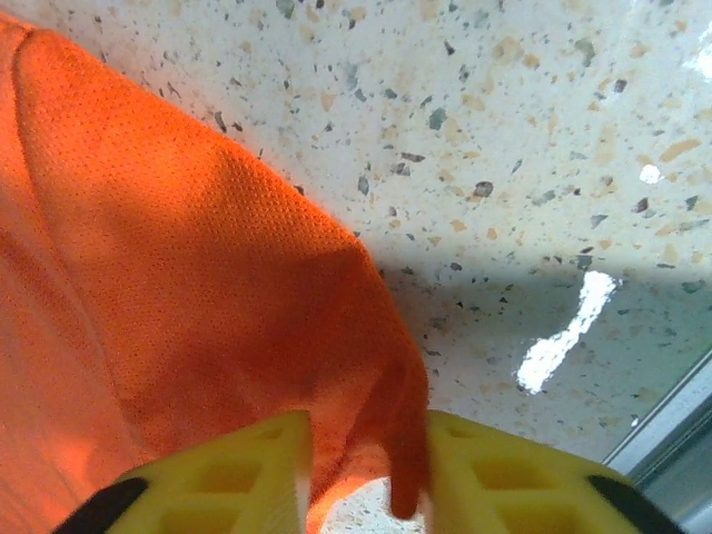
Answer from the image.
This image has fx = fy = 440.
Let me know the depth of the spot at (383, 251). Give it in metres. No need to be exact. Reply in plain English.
Along the camera's viewing axis, the spot at (383, 251) is 0.10m out.

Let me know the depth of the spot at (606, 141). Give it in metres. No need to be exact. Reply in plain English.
Along the camera's viewing axis, the spot at (606, 141) is 0.07m out.

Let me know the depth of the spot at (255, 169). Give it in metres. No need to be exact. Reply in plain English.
Along the camera's viewing axis, the spot at (255, 169) is 0.09m out.

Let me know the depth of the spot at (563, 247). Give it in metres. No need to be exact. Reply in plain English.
Along the camera's viewing axis, the spot at (563, 247) is 0.08m out.

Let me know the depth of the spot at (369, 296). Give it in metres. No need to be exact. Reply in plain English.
Along the camera's viewing axis, the spot at (369, 296) is 0.10m out.

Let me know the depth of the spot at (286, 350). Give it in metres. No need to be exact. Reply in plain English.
Along the camera's viewing axis, the spot at (286, 350) is 0.11m out.

